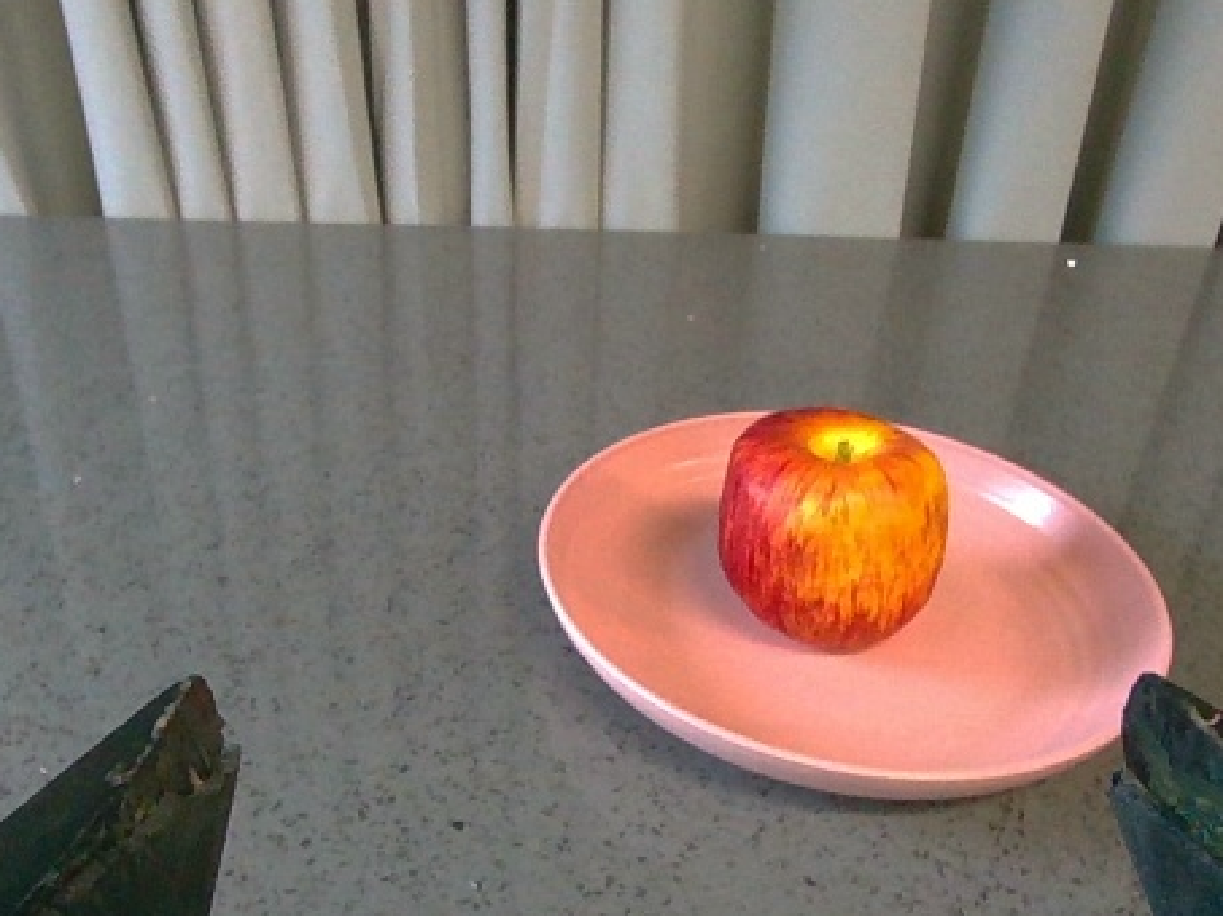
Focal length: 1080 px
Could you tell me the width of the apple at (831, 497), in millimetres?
Probably around 66 mm.
